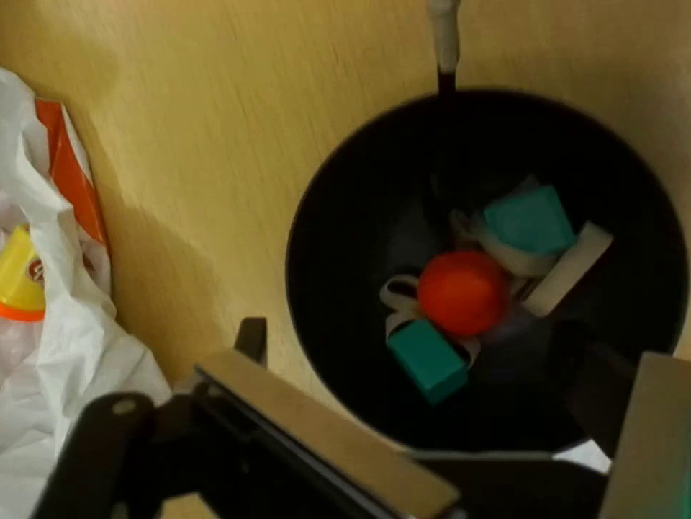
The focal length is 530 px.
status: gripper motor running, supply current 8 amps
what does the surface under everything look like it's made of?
it looks like light-colored wood or a wood-look laminate.

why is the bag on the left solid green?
it's not, it's white with an orange-red part

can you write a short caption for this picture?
a gripper hovers near a dark bowl of small colorful objects on a wooden surface.

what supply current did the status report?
8 amps

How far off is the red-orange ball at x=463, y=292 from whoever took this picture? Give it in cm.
Approximately 27.3 cm.

